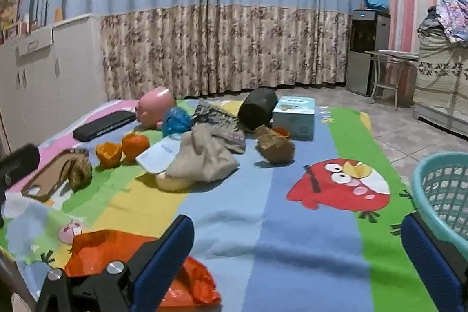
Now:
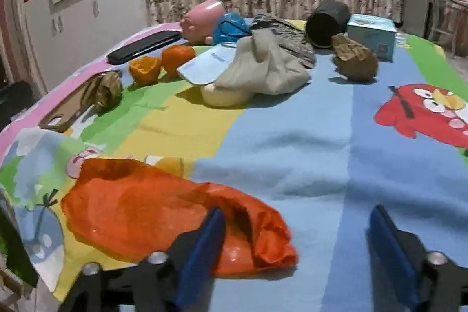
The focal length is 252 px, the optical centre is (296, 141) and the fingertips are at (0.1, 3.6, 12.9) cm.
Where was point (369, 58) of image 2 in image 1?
[285, 144]
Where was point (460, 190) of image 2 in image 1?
[348, 246]
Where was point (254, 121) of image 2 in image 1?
[194, 203]
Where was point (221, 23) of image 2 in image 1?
[168, 118]
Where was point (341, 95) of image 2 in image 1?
[262, 177]
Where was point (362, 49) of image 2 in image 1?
[279, 138]
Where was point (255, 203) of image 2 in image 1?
[191, 261]
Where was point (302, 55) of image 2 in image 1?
[234, 143]
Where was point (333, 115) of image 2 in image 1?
[253, 195]
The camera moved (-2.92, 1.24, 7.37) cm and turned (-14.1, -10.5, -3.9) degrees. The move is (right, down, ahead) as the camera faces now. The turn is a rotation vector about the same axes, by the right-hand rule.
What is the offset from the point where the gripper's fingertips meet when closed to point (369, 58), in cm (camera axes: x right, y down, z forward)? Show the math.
Same point in image 1: (285, 144)
Lens distortion: too large to triangulate
Depth: about 25.3 cm
Right of the camera: about 7.8 cm
Down from the camera: about -9.0 cm
From the fingertips = (right, down, depth) - fingertips = (7.8, -9.0, 25.3) - (0.1, 3.6, 12.9) = (7.7, -12.6, 12.4) cm
Would closing now pinch that exact spot? no
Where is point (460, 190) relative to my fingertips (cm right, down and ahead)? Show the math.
Same point in image 1: (348, 246)
Lens distortion: too large to triangulate
Depth: about 14.0 cm
Right of the camera: about 11.0 cm
Down from the camera: about 3.3 cm
From the fingertips = (right, down, depth) - fingertips = (11.0, 3.3, 14.0) - (0.1, 3.6, 12.9) = (10.9, -0.3, 1.1) cm
Would closing now pinch that exact spot? no
